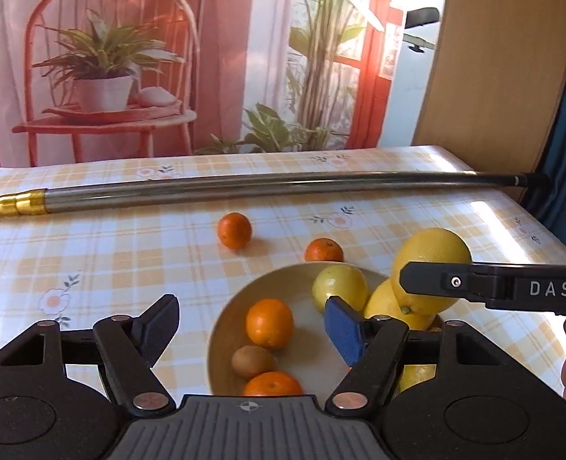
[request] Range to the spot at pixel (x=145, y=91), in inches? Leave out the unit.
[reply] 26.3
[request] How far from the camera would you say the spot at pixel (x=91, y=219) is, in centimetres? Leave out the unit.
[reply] 33.8
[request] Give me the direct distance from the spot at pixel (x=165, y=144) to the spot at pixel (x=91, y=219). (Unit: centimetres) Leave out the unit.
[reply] 47.1
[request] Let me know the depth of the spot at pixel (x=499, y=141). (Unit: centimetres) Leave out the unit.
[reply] 63.6
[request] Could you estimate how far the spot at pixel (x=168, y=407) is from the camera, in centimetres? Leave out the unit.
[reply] 5.8
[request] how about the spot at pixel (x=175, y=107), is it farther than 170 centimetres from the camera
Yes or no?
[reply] no
